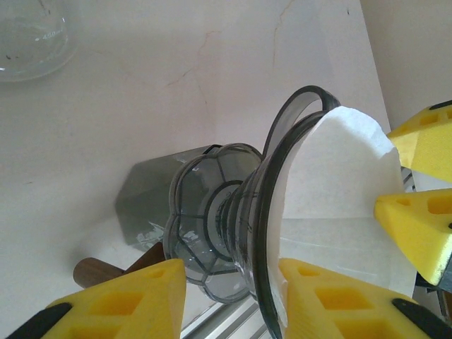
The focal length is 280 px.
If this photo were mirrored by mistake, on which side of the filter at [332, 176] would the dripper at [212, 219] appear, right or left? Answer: Right
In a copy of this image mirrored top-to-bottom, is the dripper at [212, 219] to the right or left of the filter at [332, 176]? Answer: Left
